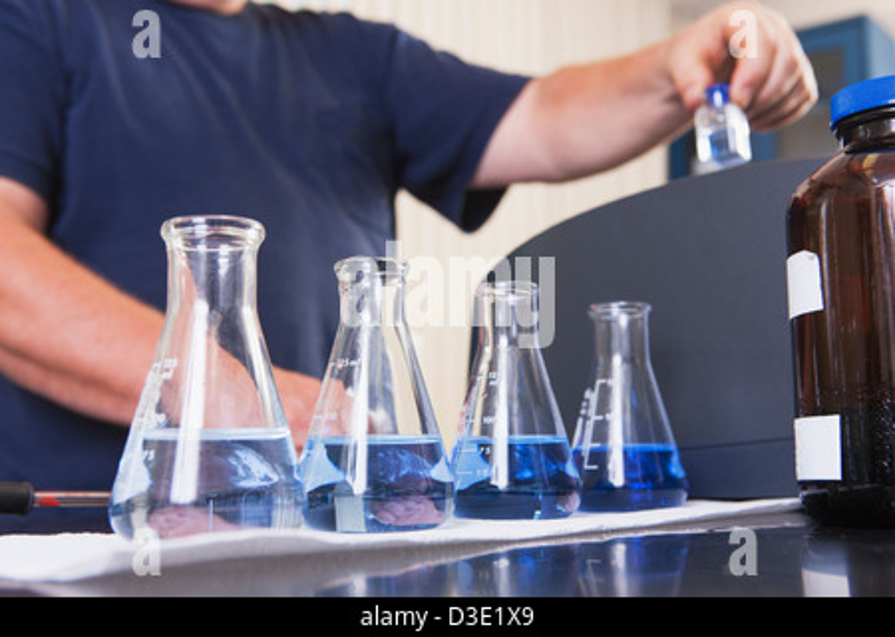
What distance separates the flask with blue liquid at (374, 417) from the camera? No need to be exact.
64 cm
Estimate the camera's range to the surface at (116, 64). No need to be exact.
111 cm
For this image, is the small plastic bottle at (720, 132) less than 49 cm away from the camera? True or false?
false
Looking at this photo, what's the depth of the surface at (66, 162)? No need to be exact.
109 cm
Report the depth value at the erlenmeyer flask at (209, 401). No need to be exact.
58 cm
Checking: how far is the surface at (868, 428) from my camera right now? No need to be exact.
63 cm
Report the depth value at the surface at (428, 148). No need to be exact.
127 cm
